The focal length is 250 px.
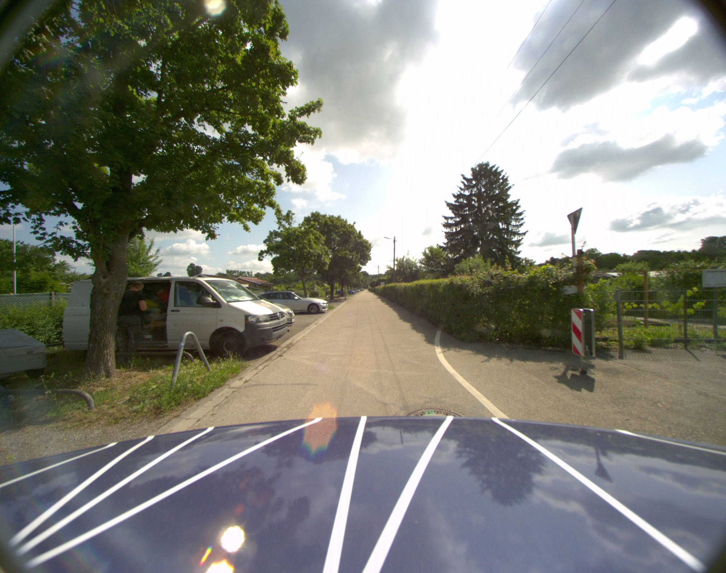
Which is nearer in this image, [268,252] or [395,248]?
[268,252]

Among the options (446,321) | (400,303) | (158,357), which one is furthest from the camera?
(400,303)

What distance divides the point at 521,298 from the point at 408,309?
32.4 ft

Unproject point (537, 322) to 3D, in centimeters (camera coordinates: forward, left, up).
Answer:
(596, -406, -78)

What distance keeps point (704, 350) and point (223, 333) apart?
10598 mm

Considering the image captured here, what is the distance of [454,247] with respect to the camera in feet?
100

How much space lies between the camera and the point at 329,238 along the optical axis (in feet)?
96.1

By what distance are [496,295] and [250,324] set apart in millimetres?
5950

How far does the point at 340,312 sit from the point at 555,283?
13.0 metres

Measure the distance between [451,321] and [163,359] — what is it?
790cm

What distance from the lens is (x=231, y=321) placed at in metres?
5.53

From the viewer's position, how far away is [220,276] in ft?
78.9

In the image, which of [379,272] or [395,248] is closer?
[395,248]

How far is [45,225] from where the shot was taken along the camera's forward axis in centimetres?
325

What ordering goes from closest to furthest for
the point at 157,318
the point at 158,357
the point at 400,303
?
the point at 158,357
the point at 157,318
the point at 400,303

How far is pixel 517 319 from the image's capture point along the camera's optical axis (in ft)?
20.0

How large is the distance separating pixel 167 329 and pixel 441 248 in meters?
32.5

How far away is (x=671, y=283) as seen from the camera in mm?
9958

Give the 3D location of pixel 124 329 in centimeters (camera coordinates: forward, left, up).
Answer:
(511, 482, -81)

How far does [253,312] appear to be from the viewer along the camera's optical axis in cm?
593

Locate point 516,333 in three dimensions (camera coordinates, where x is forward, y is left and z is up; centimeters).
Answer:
(621, -370, -107)

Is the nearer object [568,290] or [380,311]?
[568,290]

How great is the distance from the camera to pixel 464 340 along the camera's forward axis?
6881mm
